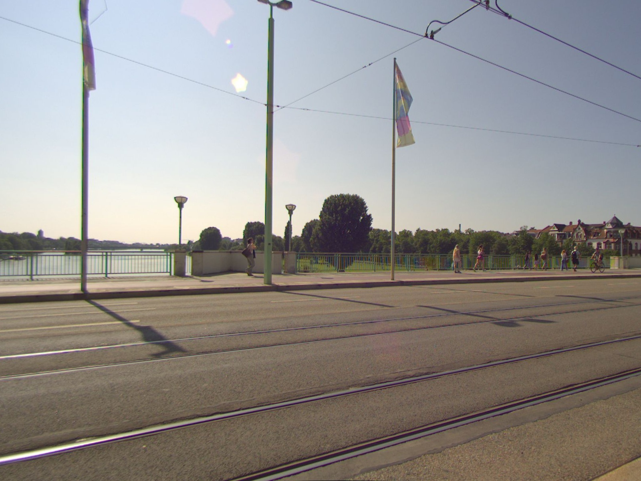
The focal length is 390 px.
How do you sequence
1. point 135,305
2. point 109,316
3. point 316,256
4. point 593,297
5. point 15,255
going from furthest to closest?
1. point 316,256
2. point 15,255
3. point 593,297
4. point 135,305
5. point 109,316

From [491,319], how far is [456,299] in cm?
272

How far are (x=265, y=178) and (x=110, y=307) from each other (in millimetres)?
7452

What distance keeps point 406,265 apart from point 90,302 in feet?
58.2

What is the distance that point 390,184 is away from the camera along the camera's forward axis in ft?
59.4

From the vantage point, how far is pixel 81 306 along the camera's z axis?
393 inches

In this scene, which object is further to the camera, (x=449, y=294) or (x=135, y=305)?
(x=449, y=294)

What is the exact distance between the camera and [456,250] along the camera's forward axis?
23.5 meters

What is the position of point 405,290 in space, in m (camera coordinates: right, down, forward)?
(2.94, 1.67, 13.47)

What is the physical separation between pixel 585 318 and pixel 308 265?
15.0m

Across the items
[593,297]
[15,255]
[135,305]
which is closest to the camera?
[135,305]

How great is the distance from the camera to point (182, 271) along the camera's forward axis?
60.3 feet

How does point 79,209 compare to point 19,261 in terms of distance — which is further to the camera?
point 19,261

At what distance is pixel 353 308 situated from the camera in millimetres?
8636

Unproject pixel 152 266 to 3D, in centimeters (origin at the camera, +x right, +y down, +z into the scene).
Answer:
(-741, 112, 1803)

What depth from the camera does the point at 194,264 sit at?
61.0 feet

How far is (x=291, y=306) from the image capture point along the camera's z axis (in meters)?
9.85

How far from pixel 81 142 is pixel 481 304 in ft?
41.3

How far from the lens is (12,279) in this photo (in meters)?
14.8

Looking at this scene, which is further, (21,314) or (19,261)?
(19,261)

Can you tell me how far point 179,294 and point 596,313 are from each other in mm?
11563

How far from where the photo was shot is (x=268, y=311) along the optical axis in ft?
29.5

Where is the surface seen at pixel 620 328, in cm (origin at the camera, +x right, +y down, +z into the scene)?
(528, 149, 659)
